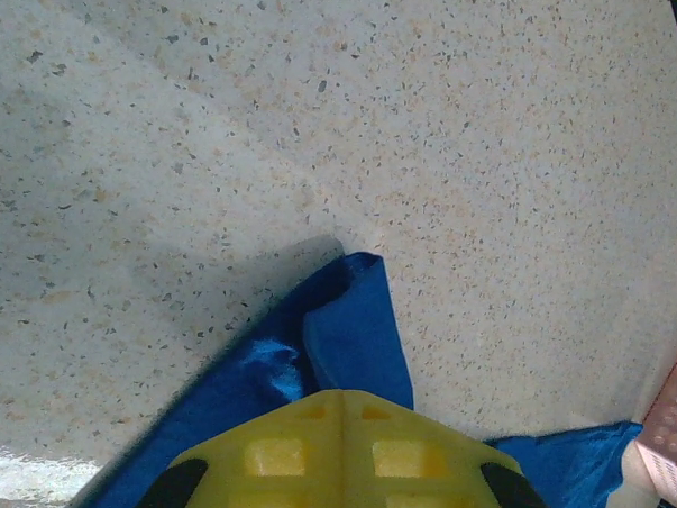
How much extra distance from the camera does pixel (554, 473) have compared with pixel (75, 197)? [cm] Answer in JSON.
Answer:
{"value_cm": 28.5}
Can you tell how far pixel (3, 263) is from the camera? [cm] Answer in JSON.
Answer:
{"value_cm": 13.6}
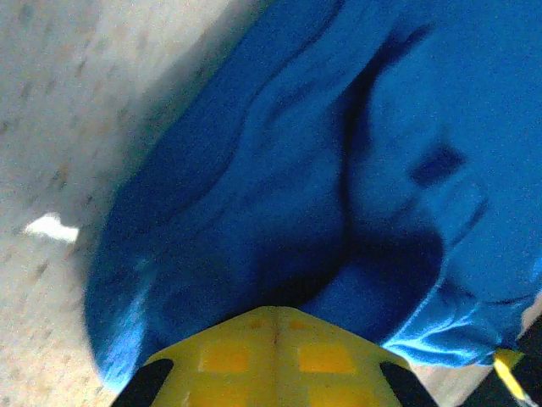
How much extra distance from the camera does pixel (538, 215) have compared with pixel (328, 164)? [cm] Answer in JSON.
Answer:
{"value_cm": 18.2}
Can you tell how far pixel (62, 216) is from the camera? [cm] Answer in JSON.
Answer:
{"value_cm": 8.6}
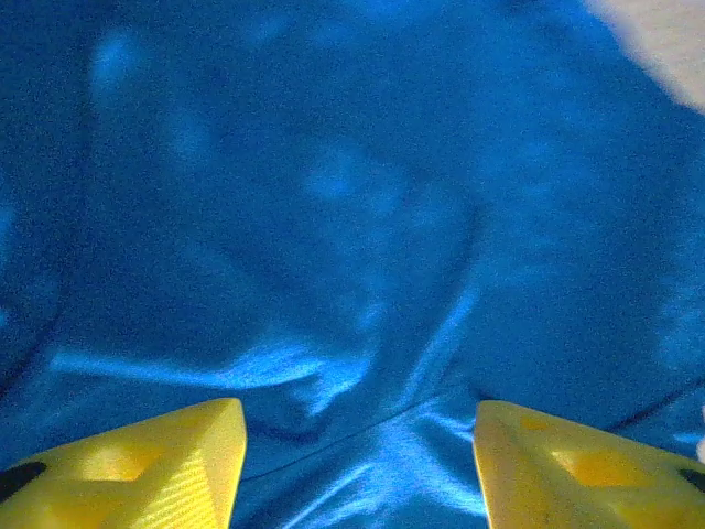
Can you tell how far pixel (387, 19) is from the camera? [cm] Answer in JSON.
Answer:
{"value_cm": 17.5}
